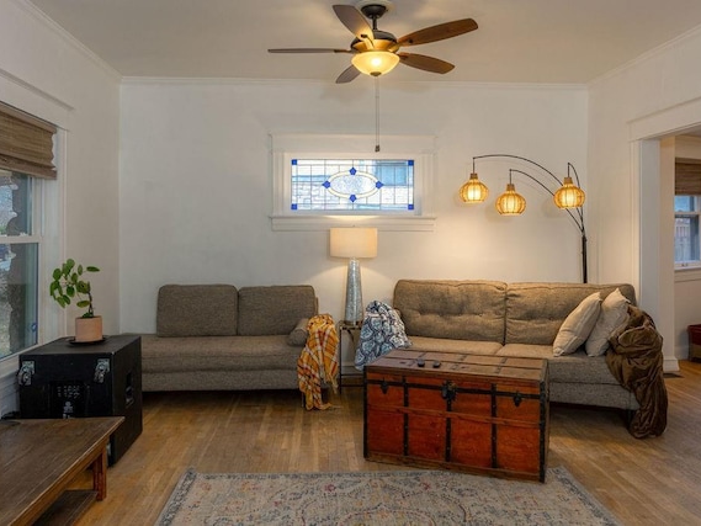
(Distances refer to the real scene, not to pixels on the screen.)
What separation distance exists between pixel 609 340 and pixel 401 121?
256cm

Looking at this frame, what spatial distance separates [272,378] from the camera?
3.91m

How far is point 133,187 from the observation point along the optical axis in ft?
15.3

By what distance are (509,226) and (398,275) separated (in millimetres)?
1136

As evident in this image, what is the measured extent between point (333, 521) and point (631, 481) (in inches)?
63.2

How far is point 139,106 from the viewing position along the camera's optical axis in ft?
15.3

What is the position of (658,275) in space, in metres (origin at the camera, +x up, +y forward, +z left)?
(-0.10, 4.40, -2.55)

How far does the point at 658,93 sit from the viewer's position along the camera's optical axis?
405 centimetres

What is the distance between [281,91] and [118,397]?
3.00 m

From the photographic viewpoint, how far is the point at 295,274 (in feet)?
15.7

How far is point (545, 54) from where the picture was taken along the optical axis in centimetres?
411

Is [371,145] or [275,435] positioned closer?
[275,435]

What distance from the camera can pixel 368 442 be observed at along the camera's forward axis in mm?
3028

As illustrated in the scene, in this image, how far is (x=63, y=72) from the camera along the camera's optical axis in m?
3.59

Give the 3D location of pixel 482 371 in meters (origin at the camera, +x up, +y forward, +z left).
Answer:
(-0.60, 2.90, -0.72)

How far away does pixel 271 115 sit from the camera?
15.6 feet

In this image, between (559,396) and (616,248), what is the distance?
1.68 meters

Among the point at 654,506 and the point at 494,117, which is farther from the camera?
the point at 494,117

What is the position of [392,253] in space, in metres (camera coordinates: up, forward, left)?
(0.09, 4.84, -0.38)

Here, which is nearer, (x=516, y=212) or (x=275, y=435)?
(x=275, y=435)

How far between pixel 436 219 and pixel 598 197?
1.47m

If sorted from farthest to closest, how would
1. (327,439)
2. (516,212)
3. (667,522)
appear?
(516,212) > (327,439) > (667,522)

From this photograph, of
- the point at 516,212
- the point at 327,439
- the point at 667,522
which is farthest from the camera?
the point at 516,212
